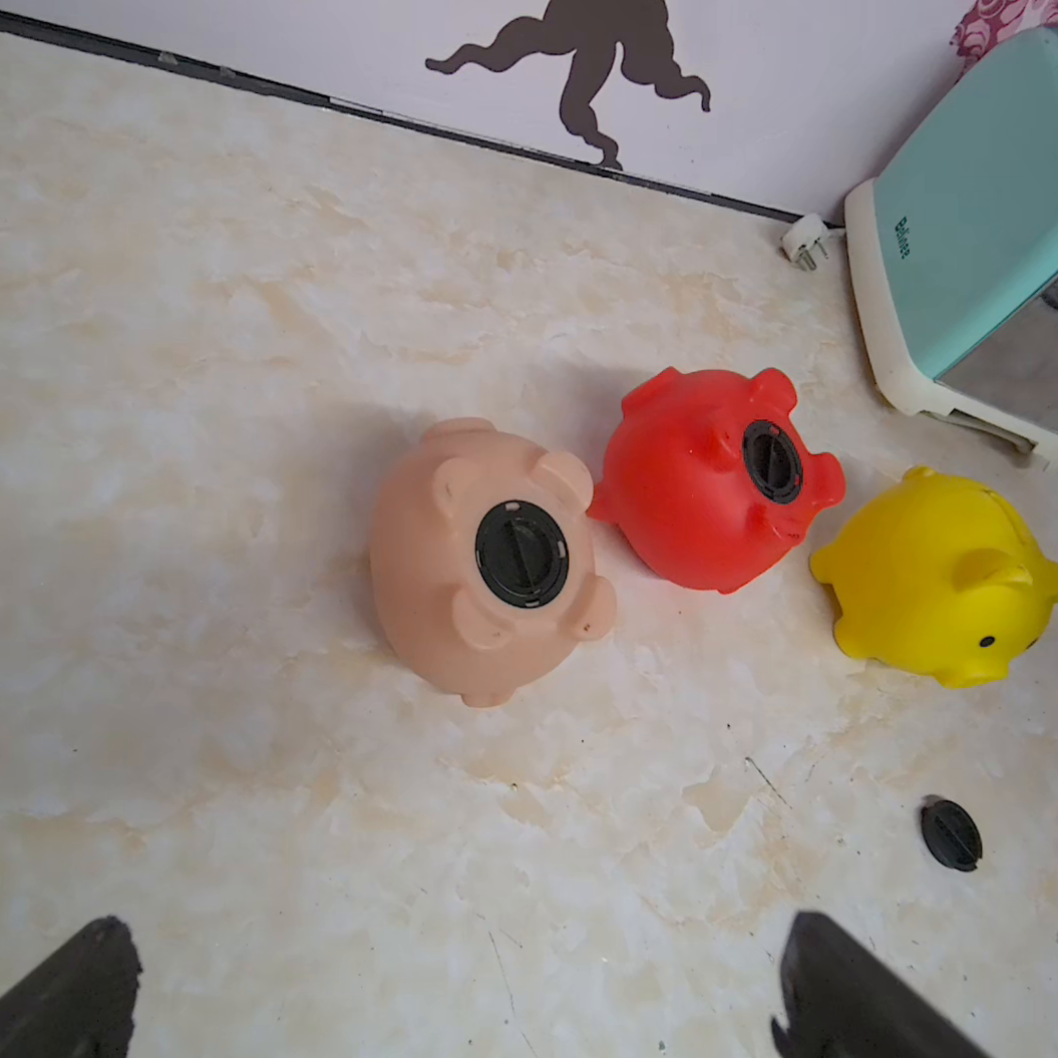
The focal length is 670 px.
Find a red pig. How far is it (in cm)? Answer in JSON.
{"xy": [715, 490], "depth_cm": 33.7}
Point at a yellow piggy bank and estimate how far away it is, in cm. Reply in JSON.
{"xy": [942, 579], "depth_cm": 37.1}
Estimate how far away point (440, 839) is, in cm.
31.8
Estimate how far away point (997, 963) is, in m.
0.377
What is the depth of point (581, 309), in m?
0.498
